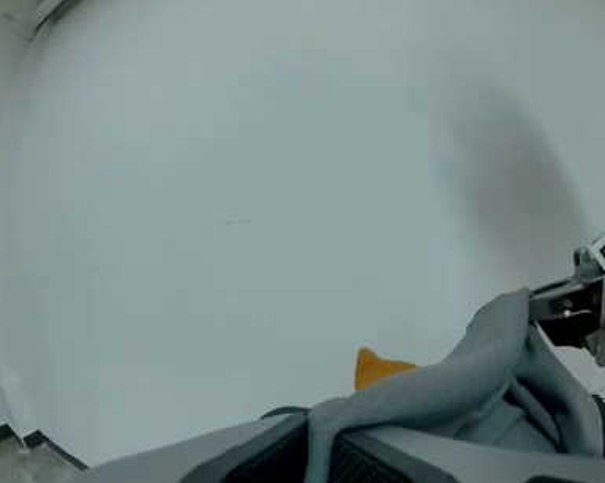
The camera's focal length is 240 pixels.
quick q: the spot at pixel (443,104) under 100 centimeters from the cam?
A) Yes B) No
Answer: A) Yes
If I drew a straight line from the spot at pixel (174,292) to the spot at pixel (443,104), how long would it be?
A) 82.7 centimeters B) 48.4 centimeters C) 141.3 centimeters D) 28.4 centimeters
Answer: A) 82.7 centimeters
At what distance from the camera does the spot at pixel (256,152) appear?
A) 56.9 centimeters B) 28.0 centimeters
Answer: A) 56.9 centimeters
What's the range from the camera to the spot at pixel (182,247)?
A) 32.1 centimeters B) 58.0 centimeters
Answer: B) 58.0 centimeters
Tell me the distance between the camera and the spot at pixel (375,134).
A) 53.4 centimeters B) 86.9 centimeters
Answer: A) 53.4 centimeters
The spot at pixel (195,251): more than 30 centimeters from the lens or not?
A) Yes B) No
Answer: A) Yes
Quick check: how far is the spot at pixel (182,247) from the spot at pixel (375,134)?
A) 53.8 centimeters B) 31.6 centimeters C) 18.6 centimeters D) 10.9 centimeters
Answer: A) 53.8 centimeters
